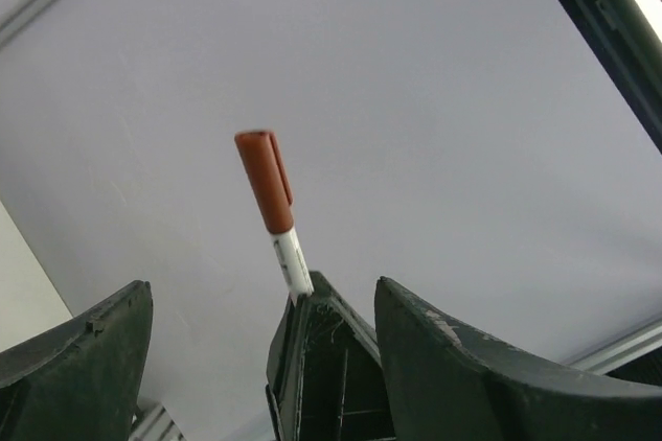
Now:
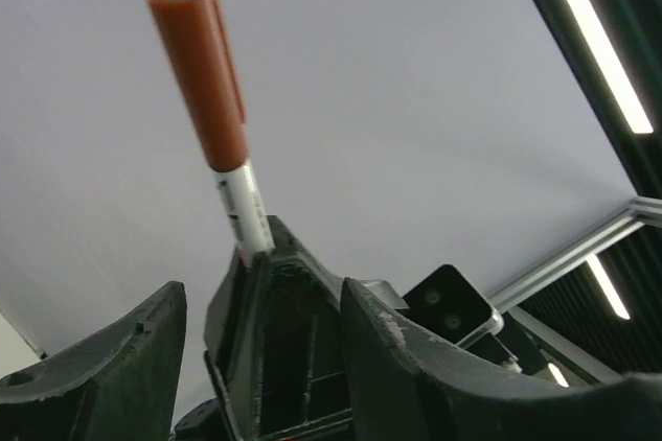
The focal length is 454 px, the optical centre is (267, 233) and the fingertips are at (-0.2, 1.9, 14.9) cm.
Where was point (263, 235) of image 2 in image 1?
[304, 280]
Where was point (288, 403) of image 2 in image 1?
[324, 426]
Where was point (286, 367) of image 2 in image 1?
[322, 392]
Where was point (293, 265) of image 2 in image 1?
[326, 305]
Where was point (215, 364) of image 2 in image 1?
[272, 391]
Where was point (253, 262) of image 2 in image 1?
[298, 301]
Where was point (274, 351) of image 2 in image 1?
[313, 376]
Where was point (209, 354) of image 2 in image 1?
[269, 386]
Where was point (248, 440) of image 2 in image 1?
out of view
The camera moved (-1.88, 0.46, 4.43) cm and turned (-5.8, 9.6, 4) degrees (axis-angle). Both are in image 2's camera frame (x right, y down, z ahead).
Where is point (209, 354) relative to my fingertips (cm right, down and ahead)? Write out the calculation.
In image 1: (269, 386)
Lens distortion: small
Corrected for the turn = (269, 386) rotated by (5.8, -9.6, -4) degrees = (202, 340)
Shift in y = 340 - 354 = -14 px
Pixels from centre = 340 - 233 = 107 px
Depth = (focal length * move down - pixels from centre * move ahead) / shift = (454 * 0.46 - 107 * 4.43) / (-14) = (208.84 - 474.01) / (-14) = -265.17 / (-14) = 18.9 cm
Right of the camera = (x - centre x) * depth / focal length = (209 - 267) * 18.9 / 454 = -2.4 cm
Down from the camera = (y - centre y) * depth / focal length = (354 - 233) * 18.9 / 454 = 5.0 cm
From the fingertips = (right, down, depth) - fingertips = (-2.4, 5.0, 18.9) - (-0.2, 1.9, 14.9) = (-2.2, 3.1, 4.0) cm
Between the fingers? no
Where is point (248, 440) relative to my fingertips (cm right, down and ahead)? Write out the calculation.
In image 1: out of view, so can't triangulate
Depth by eye: about 16.6 cm
Right of the camera = (x - centre x) * depth / focal length = (248 - 267) * 16.6 / 454 = -0.7 cm
Down from the camera = (y - centre y) * depth / focal length = (440 - 233) * 16.6 / 454 = 7.6 cm
From the fingertips = (right, down, depth) - fingertips = (-0.7, 7.6, 16.6) - (-0.2, 1.9, 14.9) = (-0.5, 5.7, 1.7) cm
Between the fingers? no
